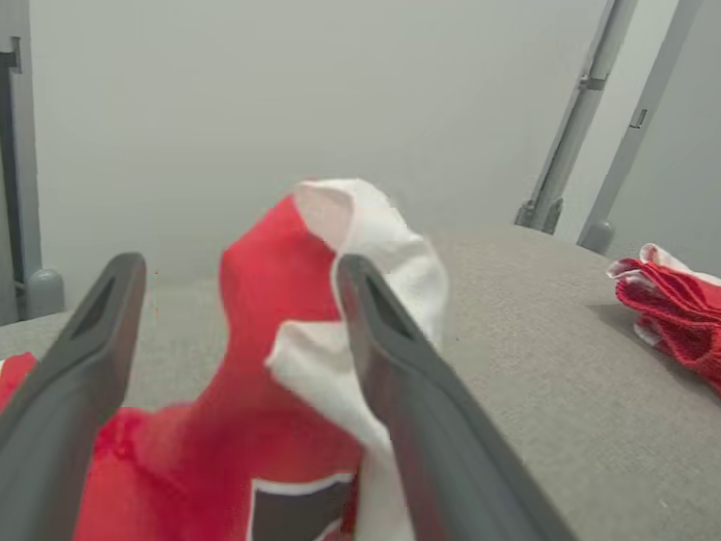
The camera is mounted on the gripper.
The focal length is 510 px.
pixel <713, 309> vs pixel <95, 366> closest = pixel <95, 366>
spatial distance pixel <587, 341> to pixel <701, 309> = 7 cm
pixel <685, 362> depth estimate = 39 cm
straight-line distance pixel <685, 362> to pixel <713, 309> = 4 cm
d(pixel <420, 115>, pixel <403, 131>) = 4 cm
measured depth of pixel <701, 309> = 39 cm
